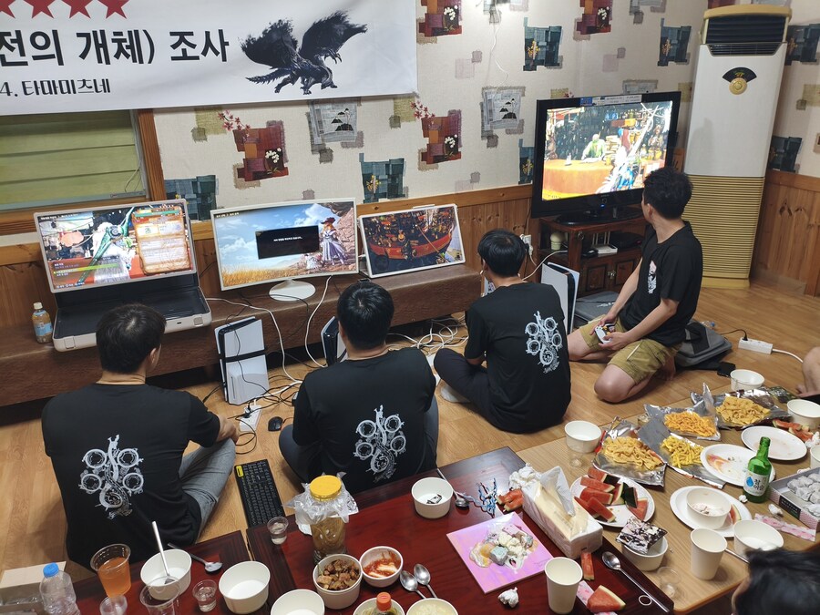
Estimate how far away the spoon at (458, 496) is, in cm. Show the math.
Edges: (435, 469), (471, 504)
Actual span parallel to the image plane ≈ 15.3 cm
Apparent span = √((471 − 435)² + (504 − 469)²) = 50 px
Focal length ≈ 620 px
Distance from the camera = focal length × actual span / apparent span = 620 × 15.3 / 50 = 189.7 cm
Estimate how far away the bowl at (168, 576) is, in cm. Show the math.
Edges: (140, 574), (191, 574)
Actual span parallel to the image plane ≈ 13.4 cm
Apparent span = 191 − 140 = 51 px
Distance from the camera = focal length × actual span / apparent span = 620 × 13.4 / 51 = 162.9 cm
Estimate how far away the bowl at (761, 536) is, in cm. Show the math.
Edges: (733, 539), (783, 539)
Actual span parallel to the image plane ≈ 13.5 cm
Apparent span = 783 − 733 = 50 px
Distance from the camera = focal length × actual span / apparent span = 620 × 13.5 / 50 = 167.4 cm
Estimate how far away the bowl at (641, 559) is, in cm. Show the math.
Edges: (621, 549), (668, 549)
Actual span parallel to the image plane ≈ 13.3 cm
Apparent span = 668 − 621 = 47 px
Distance from the camera = focal length × actual span / apparent span = 620 × 13.3 / 47 = 175.4 cm
